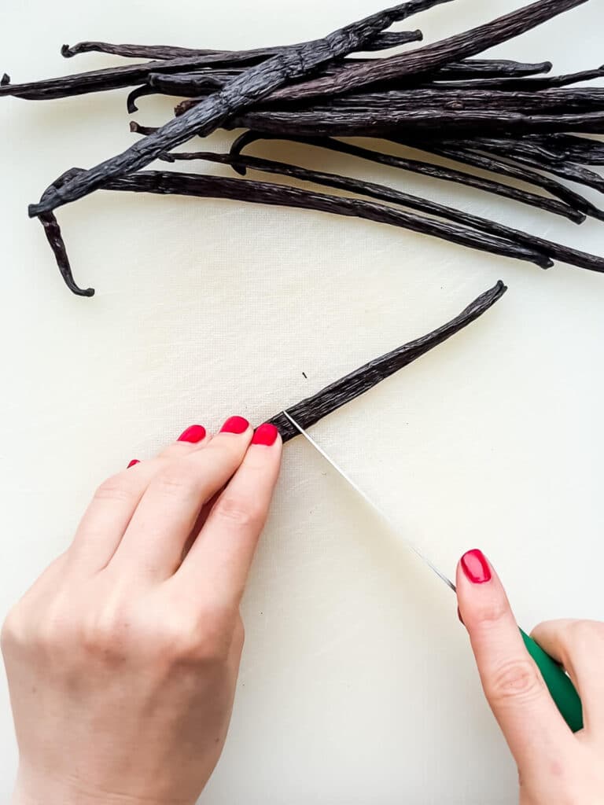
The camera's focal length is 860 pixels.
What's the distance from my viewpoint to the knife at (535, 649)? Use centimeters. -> 27 cm
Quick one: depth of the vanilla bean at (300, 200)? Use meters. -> 0.32 m
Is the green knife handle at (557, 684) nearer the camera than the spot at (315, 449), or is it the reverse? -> the green knife handle at (557, 684)
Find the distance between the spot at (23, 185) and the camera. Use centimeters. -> 32 cm
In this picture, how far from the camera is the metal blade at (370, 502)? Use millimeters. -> 320 mm
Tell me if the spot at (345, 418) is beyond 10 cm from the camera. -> yes
